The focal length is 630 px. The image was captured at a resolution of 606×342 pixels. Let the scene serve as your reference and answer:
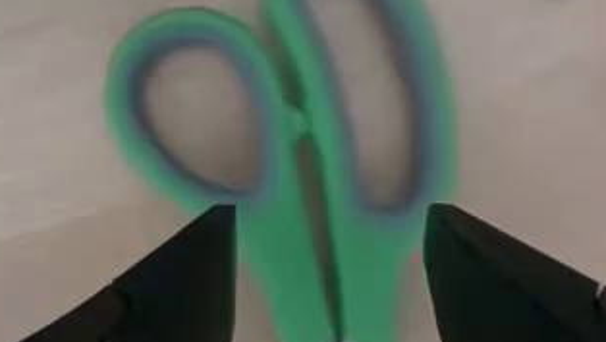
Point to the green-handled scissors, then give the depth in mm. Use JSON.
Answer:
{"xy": [298, 116], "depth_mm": 140}

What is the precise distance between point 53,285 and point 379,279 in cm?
7.5

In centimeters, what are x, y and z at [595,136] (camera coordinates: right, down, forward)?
(6.7, -0.8, 15.0)

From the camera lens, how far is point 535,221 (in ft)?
0.494

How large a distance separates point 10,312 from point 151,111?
58 millimetres

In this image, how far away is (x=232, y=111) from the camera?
0.143m

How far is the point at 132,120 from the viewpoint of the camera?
138 millimetres

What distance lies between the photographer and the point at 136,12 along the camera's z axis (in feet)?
0.458

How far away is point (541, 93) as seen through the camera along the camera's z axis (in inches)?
5.82

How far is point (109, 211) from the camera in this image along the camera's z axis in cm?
14.4

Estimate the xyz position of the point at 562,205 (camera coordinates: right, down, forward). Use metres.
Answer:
(0.060, 0.008, 0.151)

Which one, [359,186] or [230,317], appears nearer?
[230,317]

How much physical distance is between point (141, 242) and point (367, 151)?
0.185 feet

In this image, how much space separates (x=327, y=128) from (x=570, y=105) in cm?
5.8

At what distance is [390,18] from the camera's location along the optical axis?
0.471 feet

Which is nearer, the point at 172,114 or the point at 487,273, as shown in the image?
the point at 487,273

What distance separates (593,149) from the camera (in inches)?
5.90
